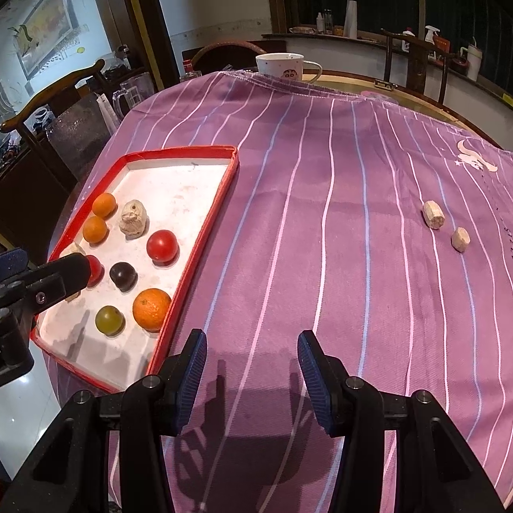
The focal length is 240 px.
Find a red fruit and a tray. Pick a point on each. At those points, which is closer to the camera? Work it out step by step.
Red fruit: pixel (163, 243), depth ≈ 21.7 cm
Tray: pixel (180, 186), depth ≈ 29.4 cm
Comparison: 21.7 < 29.4
Closer to the camera: red fruit
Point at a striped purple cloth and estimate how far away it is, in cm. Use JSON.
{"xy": [323, 243], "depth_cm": 22.5}
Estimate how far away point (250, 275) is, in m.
0.215
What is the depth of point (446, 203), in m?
0.235
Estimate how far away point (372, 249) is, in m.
0.215
